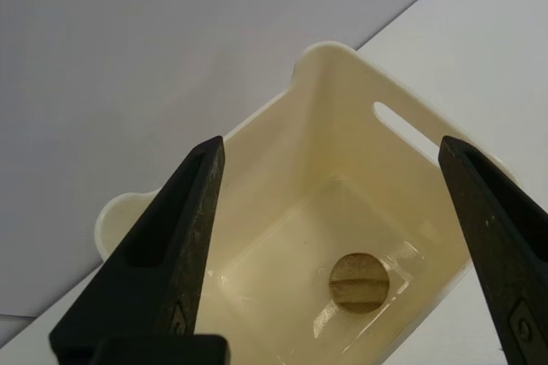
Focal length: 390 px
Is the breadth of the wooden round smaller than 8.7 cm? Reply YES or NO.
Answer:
YES.
